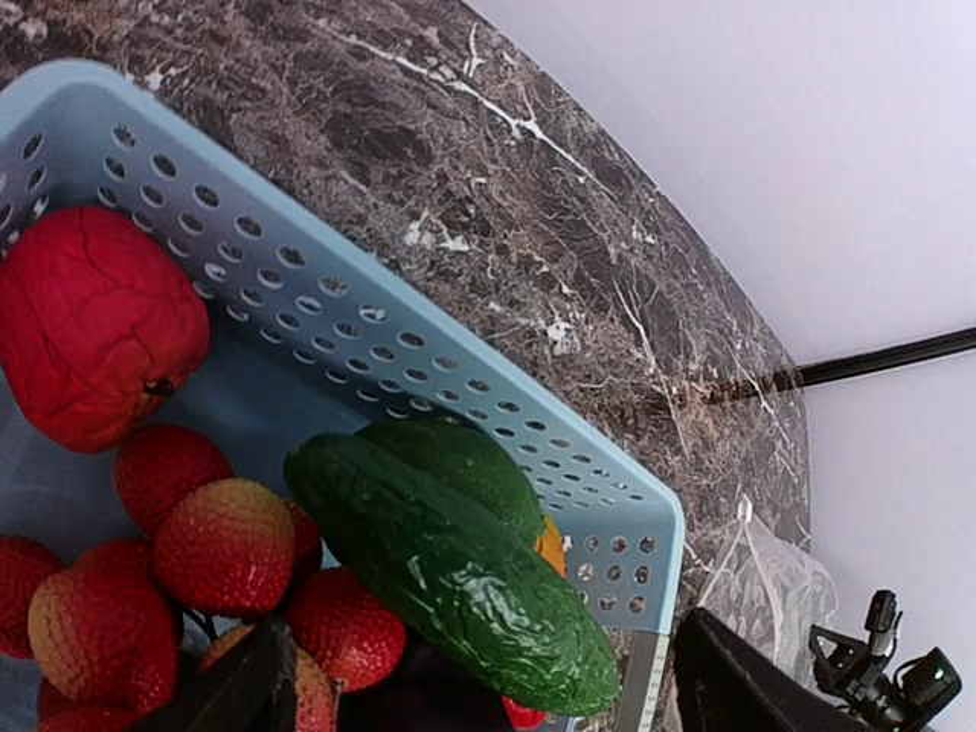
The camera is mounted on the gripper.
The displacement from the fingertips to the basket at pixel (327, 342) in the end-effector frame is 54 mm left, 24 mm up and 101 mm forward.
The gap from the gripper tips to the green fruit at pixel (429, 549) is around 33 mm.
